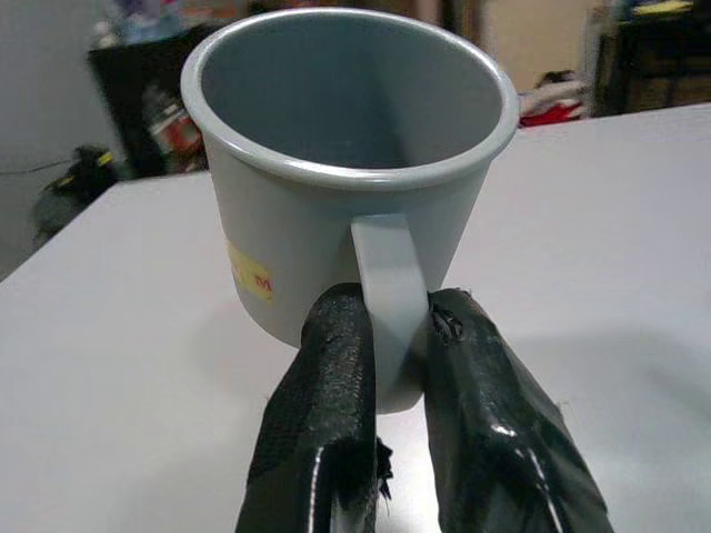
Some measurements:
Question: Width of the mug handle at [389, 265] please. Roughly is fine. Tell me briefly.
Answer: Close to 0.01 meters.

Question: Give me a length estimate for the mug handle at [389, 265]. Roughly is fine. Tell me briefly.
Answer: Estimated 0.04 meters.

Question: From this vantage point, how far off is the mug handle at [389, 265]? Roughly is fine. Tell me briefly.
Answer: Depth: 0.09 meters.

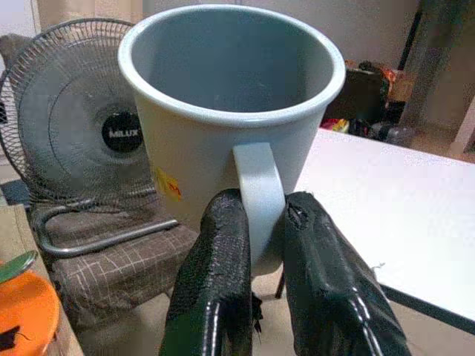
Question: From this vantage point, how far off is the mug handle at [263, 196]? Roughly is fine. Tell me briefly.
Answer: Depth: 0.08 meters.

